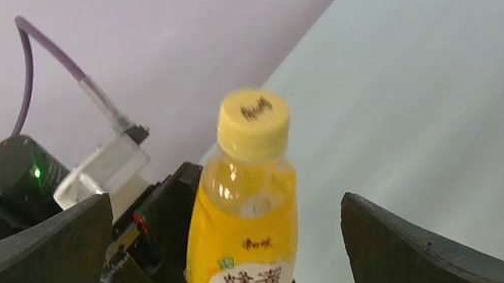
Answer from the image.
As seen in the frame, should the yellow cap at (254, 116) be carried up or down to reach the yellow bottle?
down
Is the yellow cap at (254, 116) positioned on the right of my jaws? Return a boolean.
true
